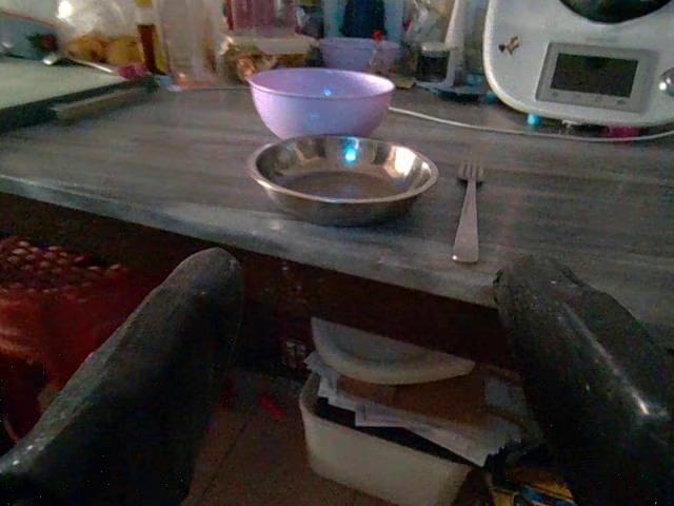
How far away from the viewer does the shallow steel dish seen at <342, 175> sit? ~14.3 inches
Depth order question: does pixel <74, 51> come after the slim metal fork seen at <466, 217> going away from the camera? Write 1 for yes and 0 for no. 1
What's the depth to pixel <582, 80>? ~20.9 inches
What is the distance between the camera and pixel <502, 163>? ~16.6 inches
